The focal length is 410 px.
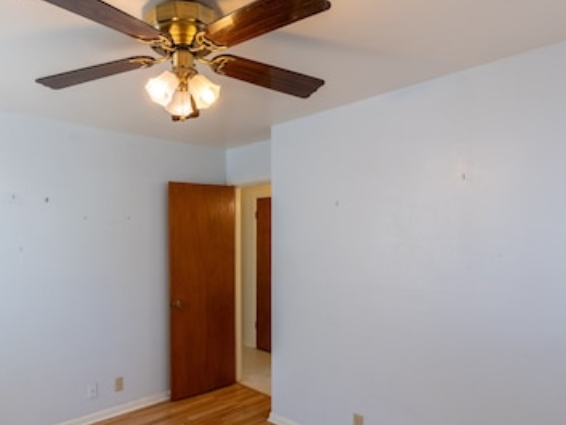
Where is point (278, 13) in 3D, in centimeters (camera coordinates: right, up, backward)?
(-3, 56, -125)

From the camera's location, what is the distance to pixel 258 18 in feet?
4.20

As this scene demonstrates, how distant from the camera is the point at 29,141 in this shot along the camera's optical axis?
2717 millimetres

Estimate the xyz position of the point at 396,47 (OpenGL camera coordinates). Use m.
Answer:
(0.50, 0.76, -2.14)

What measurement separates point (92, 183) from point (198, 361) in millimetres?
1874

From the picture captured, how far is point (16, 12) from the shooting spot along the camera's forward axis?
1.49 m

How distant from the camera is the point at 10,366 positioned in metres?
2.52

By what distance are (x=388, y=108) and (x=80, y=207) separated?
7.55 ft

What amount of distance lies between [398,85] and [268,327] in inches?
139

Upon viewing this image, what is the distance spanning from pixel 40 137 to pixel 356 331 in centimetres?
262

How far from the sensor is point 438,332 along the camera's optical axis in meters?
2.51

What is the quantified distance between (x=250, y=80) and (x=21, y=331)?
7.72 feet

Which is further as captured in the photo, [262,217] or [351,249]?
[262,217]

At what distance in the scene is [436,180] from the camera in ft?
8.51

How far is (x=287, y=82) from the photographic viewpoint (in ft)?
5.86

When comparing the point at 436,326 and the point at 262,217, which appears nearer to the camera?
the point at 436,326

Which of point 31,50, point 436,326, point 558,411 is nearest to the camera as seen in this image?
point 31,50

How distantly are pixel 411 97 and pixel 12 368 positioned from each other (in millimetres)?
3180

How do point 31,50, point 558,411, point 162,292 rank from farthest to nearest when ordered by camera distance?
point 162,292, point 558,411, point 31,50

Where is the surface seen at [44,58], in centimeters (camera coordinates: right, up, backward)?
(-117, 75, -188)

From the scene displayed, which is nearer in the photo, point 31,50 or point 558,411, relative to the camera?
point 31,50

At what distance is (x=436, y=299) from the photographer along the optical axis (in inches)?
100.0

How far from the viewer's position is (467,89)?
2.51 m
